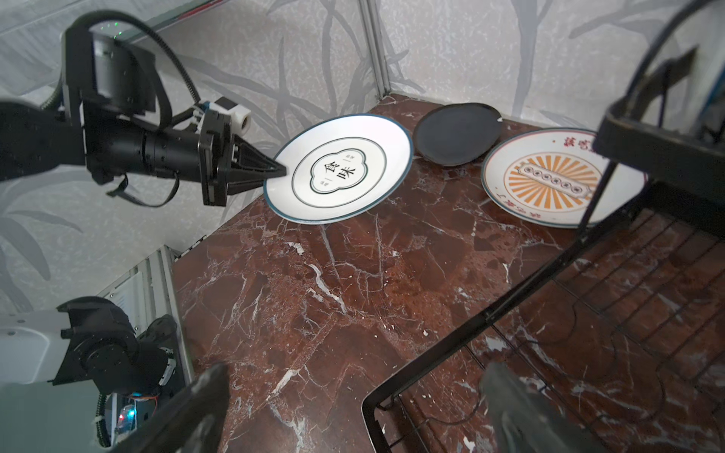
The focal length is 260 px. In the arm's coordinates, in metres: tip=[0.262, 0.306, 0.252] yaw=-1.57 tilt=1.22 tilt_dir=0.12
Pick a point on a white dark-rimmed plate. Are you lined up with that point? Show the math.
White dark-rimmed plate: at (339, 168)
Where the gripper would land if it went straight down: (422, 439)
Offset right in the picture ~ -0.045 m
Offset up in the picture ~ 0.260 m
Picture right, in the arm's axes = (cos(yaw), sin(yaw)) = (cos(-1.57), sin(-1.57)) = (0.001, -1.000)
Picture up, in the arm's axes = (-sin(yaw), cos(yaw)) = (1.000, 0.001)
Move = offset right * picture right + offset up * picture up = -0.045 * (0.001, -1.000) + 0.260 * (1.000, 0.001) = (0.260, 0.045) m
New position = tip + move = (0.262, 0.306) + (0.260, 0.045) = (0.522, 0.351) m
Distance to move = sqrt(0.260**2 + 0.045**2) = 0.264 m
Lined up (within 0.02 m)? 0.264 >= 0.02, so no
